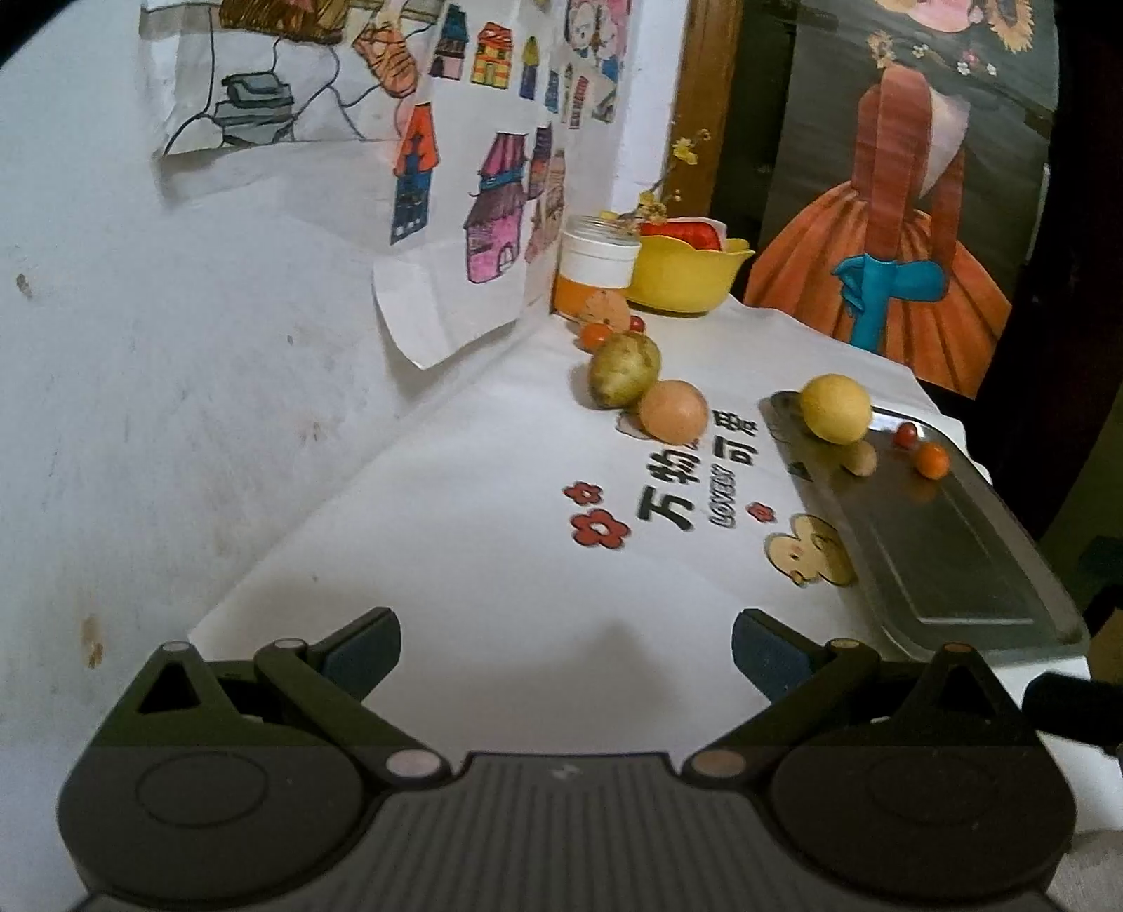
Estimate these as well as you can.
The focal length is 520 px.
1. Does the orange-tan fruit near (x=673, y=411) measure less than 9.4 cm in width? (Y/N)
Y
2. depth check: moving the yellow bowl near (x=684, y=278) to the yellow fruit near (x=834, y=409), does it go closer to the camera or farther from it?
Closer
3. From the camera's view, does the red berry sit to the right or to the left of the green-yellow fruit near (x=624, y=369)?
Right
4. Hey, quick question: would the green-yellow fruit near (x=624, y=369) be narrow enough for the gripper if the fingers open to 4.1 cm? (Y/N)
N
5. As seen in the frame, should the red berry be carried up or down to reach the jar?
Up
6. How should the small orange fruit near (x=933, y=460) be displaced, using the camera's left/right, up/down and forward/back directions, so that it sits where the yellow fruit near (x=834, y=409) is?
9.7 cm to the left / 3.9 cm up / 1.2 cm forward
